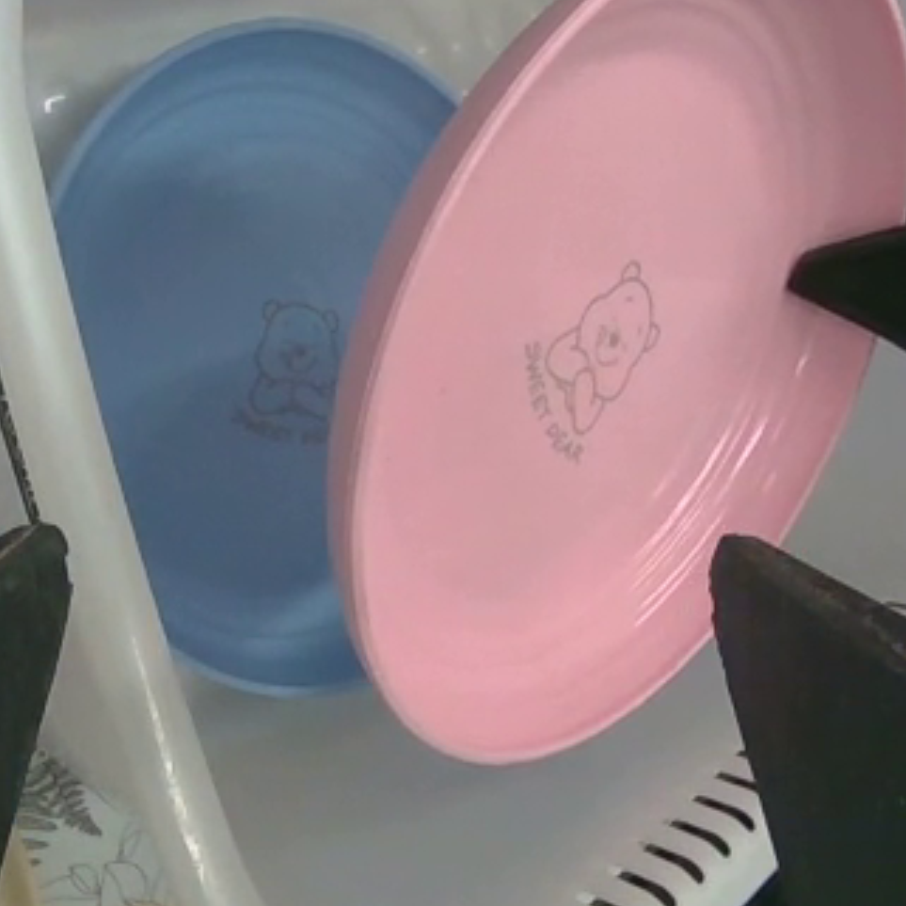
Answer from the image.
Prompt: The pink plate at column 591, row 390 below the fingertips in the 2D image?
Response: No.

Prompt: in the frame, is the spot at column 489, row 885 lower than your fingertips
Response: Yes.

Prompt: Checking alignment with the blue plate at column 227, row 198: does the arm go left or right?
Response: Pretty sure it's left.

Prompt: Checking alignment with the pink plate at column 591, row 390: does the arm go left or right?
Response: Pretty sure it's right.

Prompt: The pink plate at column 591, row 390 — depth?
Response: That's 10.4 inches.

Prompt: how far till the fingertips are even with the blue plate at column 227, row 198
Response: Something like 7.0 inches.

